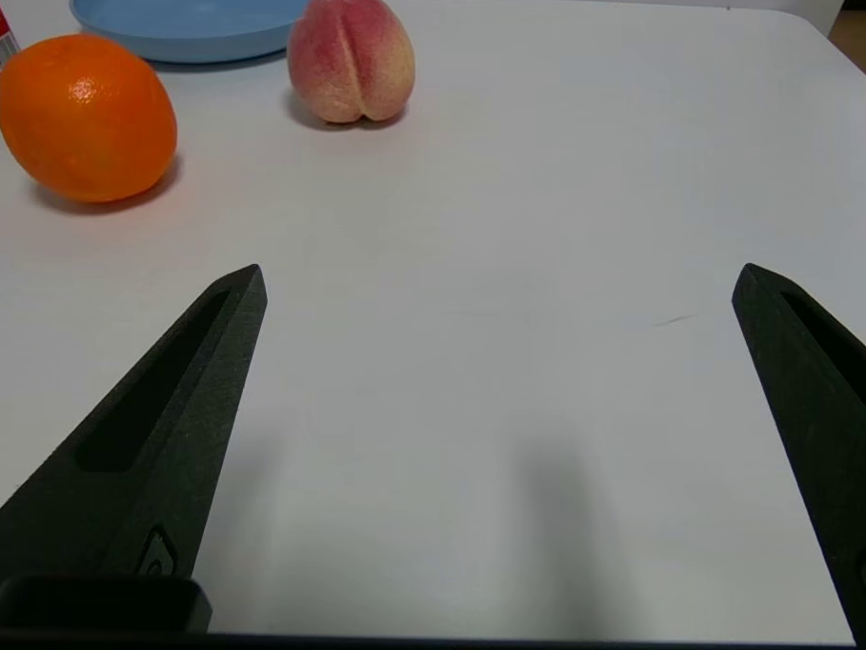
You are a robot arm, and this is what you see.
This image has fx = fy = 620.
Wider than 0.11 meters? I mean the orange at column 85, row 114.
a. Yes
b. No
b.

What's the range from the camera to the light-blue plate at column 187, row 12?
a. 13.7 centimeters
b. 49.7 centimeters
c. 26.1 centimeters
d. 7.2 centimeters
b.

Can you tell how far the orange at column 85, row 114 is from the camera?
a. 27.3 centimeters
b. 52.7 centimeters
a.

